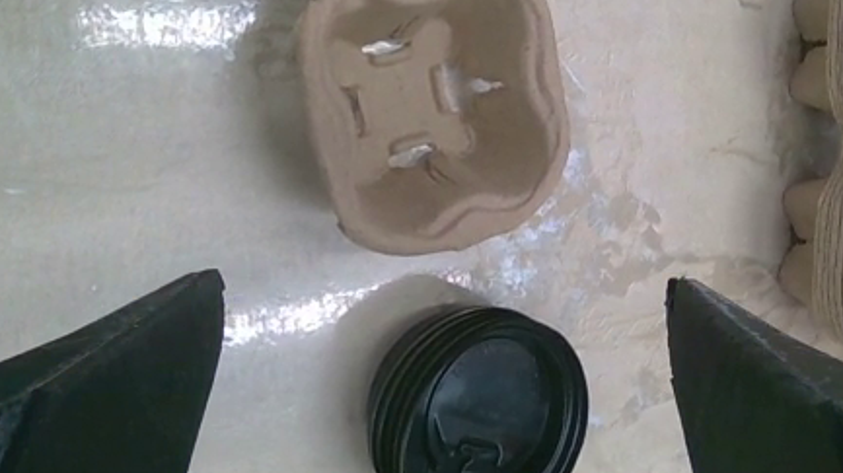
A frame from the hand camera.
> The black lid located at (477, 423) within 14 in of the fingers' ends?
yes
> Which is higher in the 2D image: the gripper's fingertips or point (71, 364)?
the gripper's fingertips
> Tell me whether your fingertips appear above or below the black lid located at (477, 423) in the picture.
above
